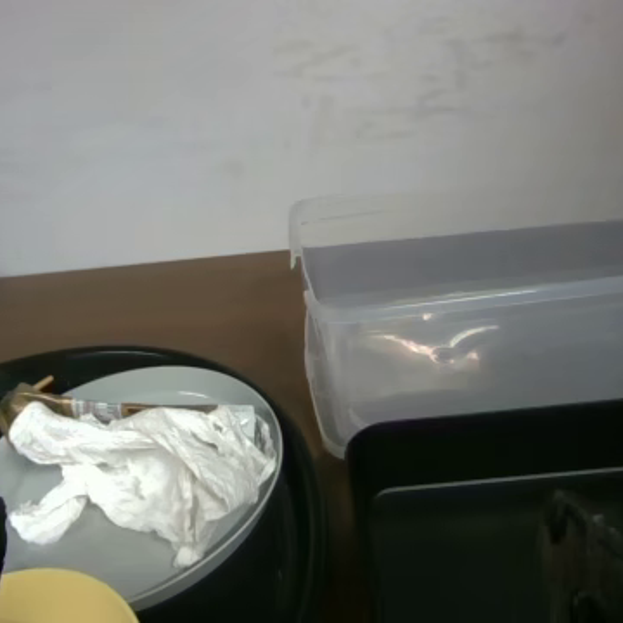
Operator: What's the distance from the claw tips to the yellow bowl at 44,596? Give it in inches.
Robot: Distance is 7.1 inches.
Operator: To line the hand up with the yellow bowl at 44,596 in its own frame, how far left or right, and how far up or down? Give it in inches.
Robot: The gripper should go 3.6 inches left and 5.1 inches down.
